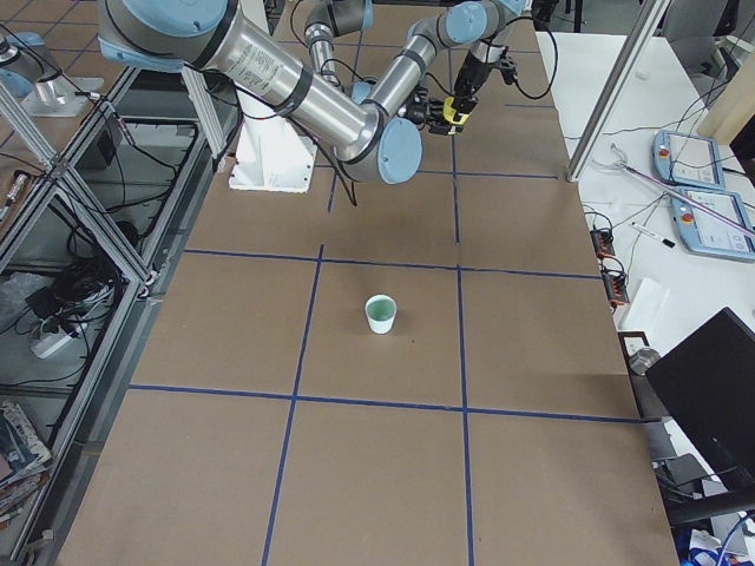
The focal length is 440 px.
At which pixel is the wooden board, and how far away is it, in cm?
(733, 109), 159.9 cm
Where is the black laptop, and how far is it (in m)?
(706, 383), 0.828 m
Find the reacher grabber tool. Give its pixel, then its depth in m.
(676, 192), 1.518 m
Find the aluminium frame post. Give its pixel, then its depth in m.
(638, 43), 1.056 m
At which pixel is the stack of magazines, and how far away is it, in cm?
(24, 458), 151.8 cm
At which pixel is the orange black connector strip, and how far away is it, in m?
(615, 283), 1.281 m
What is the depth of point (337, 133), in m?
0.76
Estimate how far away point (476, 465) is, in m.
0.94
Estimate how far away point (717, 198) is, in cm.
150.9
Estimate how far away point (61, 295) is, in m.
1.99
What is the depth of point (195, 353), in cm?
108.8
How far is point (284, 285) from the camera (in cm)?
120.4
